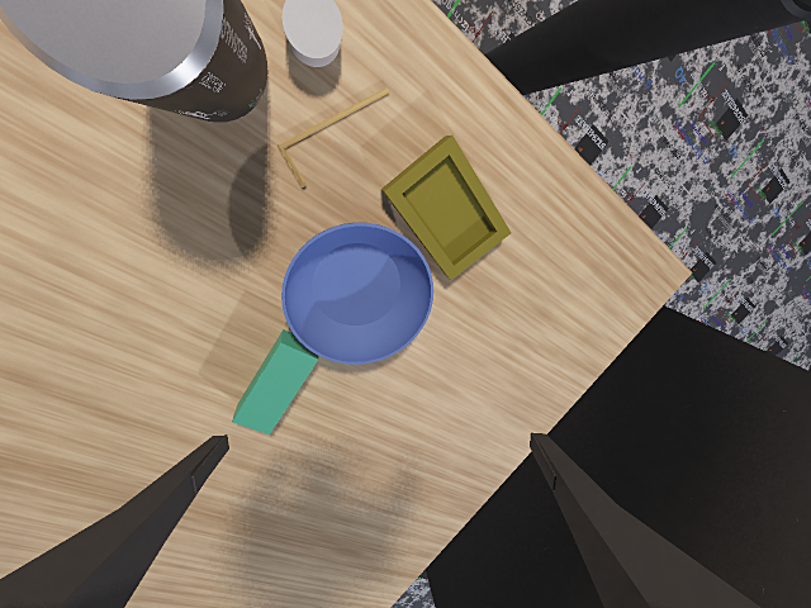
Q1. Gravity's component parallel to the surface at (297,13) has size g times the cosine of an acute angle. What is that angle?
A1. Approx. 90°

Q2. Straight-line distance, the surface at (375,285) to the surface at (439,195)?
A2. Approx. 8.3 cm

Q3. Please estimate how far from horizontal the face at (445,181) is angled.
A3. Approx. 0°

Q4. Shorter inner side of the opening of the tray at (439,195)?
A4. Approx. 4.2 cm

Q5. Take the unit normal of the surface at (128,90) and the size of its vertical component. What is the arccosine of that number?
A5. Approx. 45°

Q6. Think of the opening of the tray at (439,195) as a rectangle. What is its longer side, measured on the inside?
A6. Approx. 6.8 cm

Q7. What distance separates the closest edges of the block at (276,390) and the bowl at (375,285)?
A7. Approx. 0.9 cm

